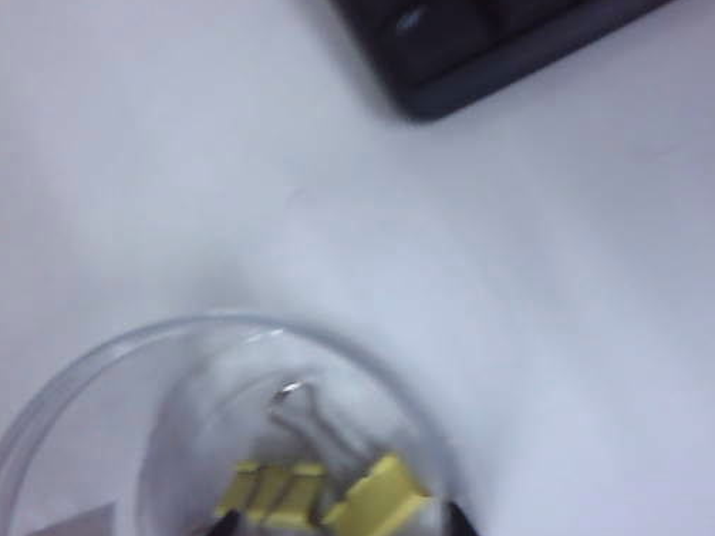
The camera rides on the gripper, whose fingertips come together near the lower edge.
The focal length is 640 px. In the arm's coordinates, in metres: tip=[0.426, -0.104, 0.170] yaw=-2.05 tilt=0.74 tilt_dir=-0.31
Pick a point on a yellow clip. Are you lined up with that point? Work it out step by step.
Yellow clip: at (383, 501)
Where the gripper would land if it went straight down: (408, 479)
Gap right in the image ~ -0.006 m
Gap up in the image ~ -0.005 m
Image right, in the arm's axes = (cos(yaw), sin(yaw)) = (cos(-2.05), sin(-2.05)) = (-0.461, -0.887)
Image up, in the arm's axes = (-sin(yaw), cos(yaw)) = (0.887, -0.461)
Move = gap right * image right + gap up * image up = -0.006 * (-0.461, -0.887) + (-0.005) * (0.887, -0.461) = (-0.002, 0.008) m
Target = tip + move = (0.426, -0.104) + (-0.002, 0.008) = (0.424, -0.096) m
Distance to move = sqrt((-0.002)**2 + 0.008**2) = 0.008 m
Lined up (within 0.02 m)? 0.008 < 0.02, so yes
